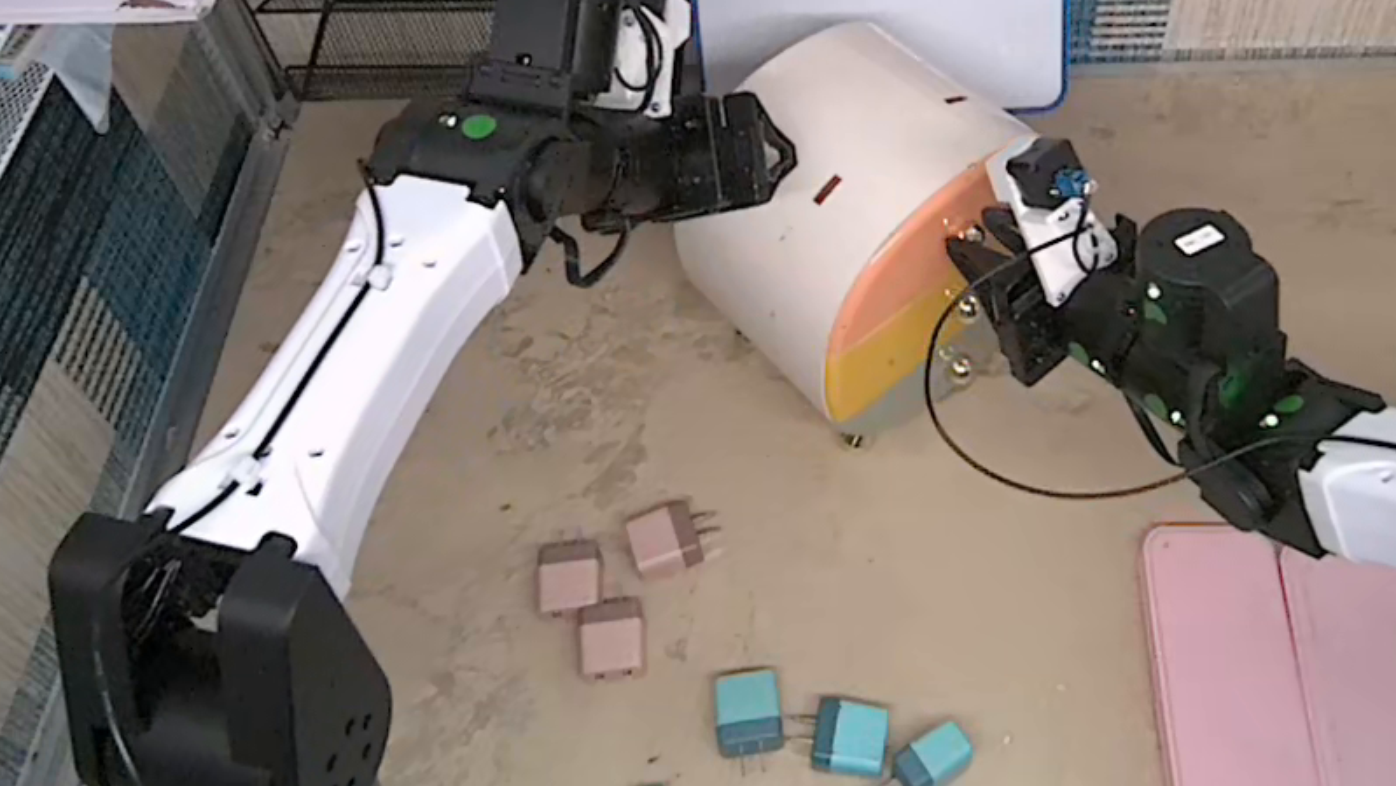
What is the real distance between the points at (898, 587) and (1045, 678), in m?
0.118
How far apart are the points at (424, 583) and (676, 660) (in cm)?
19.3
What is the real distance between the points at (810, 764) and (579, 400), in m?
0.330
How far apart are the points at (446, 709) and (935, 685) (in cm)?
32.3
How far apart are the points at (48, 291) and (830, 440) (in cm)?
56.6
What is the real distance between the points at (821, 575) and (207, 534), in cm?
55.9
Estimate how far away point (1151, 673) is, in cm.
87.3
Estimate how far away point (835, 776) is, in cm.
83.1
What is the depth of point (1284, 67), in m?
1.263
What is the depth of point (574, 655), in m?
0.876
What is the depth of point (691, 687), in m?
0.881
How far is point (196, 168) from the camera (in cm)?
115.6
